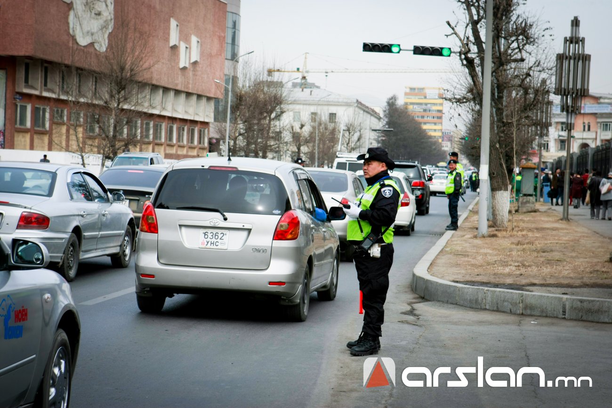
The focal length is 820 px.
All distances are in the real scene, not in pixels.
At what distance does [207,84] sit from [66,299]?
7396 centimetres

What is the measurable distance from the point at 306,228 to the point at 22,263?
5.04 meters

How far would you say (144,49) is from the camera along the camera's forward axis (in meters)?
52.6

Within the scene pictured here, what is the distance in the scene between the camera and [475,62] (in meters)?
27.0

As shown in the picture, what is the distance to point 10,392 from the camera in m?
3.83

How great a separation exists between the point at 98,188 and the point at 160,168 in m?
6.25

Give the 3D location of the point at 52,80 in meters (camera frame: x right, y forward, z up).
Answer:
(-15.36, 50.06, 7.52)

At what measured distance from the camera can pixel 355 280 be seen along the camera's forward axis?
42.9 ft

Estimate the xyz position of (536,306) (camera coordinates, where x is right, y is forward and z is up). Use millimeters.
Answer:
(2720, 9734, -1211)

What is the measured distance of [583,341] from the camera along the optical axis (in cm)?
800

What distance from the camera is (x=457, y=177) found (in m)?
22.7

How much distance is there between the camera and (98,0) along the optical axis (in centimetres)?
5300

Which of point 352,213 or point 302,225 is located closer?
point 352,213

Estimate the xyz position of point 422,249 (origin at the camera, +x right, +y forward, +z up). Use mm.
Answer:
(2627, 18594, -1019)

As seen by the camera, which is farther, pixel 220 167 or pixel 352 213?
pixel 220 167

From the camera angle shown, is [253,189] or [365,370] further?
[253,189]

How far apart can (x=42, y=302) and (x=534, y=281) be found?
850 centimetres

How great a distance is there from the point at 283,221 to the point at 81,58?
45.4 meters

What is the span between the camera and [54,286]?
14.9ft

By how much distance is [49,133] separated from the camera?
167 ft

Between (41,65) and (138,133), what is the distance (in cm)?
740

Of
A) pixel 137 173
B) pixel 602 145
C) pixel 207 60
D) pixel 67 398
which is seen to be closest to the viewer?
pixel 67 398

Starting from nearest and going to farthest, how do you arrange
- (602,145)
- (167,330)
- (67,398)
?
(67,398) < (167,330) < (602,145)
